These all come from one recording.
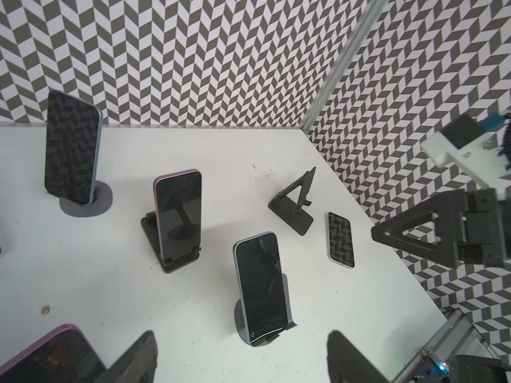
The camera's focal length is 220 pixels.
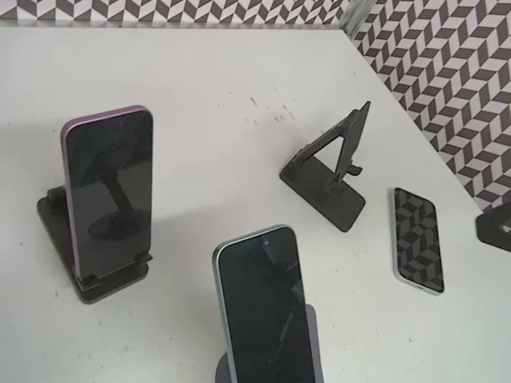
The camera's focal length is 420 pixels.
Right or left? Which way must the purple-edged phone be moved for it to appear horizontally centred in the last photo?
right
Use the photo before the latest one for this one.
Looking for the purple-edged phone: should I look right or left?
left
